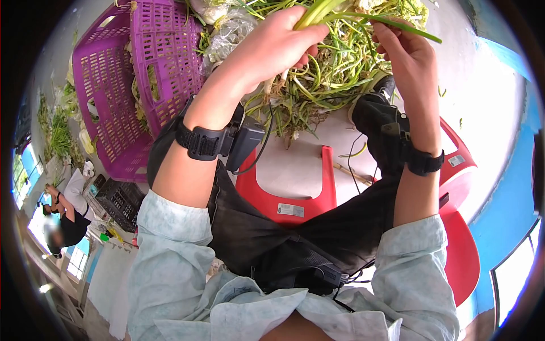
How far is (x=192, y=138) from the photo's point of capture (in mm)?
157

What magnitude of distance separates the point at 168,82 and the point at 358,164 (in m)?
0.93

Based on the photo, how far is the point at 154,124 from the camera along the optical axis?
13.96 inches

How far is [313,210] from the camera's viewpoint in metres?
0.51

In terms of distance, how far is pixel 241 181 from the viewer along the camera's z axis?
1.910ft

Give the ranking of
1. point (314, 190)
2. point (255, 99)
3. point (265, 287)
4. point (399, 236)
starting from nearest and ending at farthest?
point (399, 236) < point (265, 287) < point (255, 99) < point (314, 190)

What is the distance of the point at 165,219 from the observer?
0.586 feet

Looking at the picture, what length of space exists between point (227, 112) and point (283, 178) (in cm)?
79.9

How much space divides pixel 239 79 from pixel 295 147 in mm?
700

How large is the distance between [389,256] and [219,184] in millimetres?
338

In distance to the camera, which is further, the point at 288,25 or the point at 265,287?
the point at 265,287

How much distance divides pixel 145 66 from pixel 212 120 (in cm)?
34.9

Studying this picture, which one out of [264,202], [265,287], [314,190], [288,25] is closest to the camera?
[288,25]

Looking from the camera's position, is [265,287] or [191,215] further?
[265,287]

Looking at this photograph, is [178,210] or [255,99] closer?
[178,210]

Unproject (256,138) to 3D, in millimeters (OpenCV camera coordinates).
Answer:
(-27, -43, 205)

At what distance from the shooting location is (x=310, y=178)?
3.094 feet

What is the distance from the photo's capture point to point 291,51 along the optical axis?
0.14 meters

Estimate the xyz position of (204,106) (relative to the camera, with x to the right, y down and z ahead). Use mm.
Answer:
(-71, -63, 146)

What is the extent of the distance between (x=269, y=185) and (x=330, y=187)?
43.1 cm

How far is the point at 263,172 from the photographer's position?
0.93 metres

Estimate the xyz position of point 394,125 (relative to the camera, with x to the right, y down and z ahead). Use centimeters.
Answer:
(16.7, -7.0, 20.6)

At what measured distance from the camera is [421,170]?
0.579 ft
